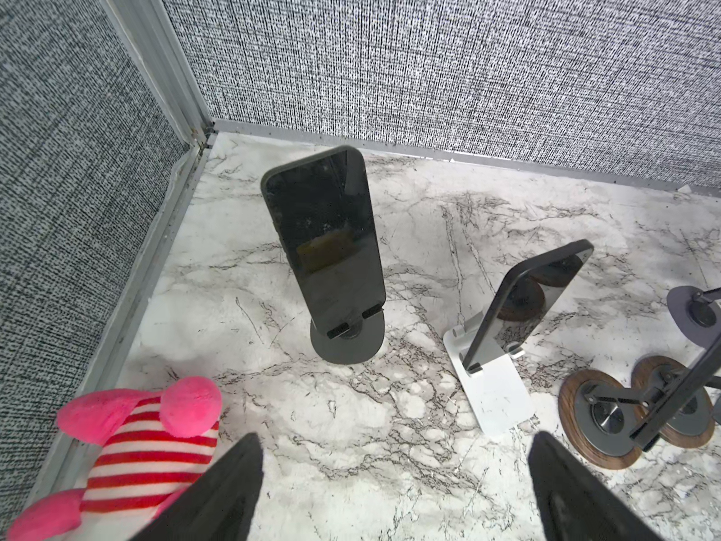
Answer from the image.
distance camera to pixel 609,344	13.3 inches.
pixel 317,193 z-depth	8.2 inches.
dist pixel 668,173 to pixel 609,344	14.4 inches.
pixel 286,213 camera range	8.1 inches.
